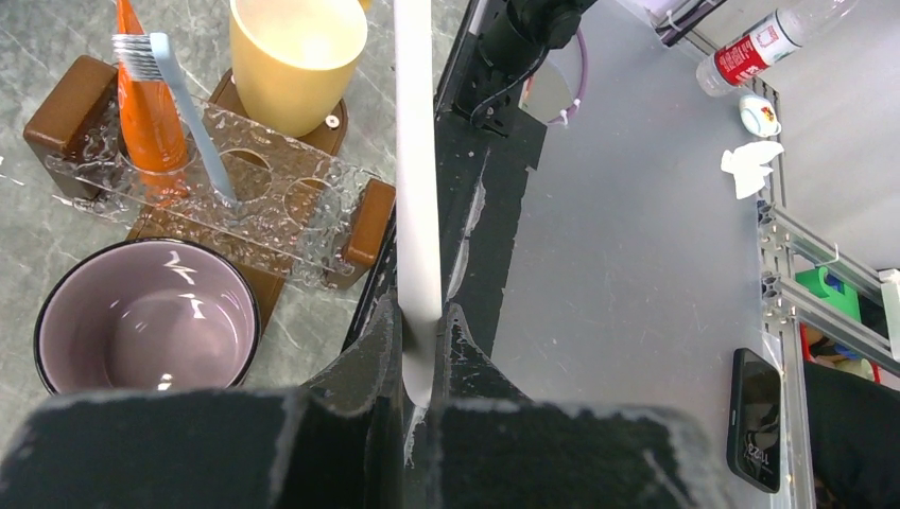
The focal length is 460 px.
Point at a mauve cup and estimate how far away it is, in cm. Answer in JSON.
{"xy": [148, 326], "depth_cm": 27.3}
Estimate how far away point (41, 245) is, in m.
0.292
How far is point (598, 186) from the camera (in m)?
0.536
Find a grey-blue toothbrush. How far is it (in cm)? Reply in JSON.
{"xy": [144, 53], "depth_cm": 15.4}
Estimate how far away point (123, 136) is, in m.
0.253
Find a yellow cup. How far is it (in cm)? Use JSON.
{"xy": [298, 37], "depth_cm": 31.0}
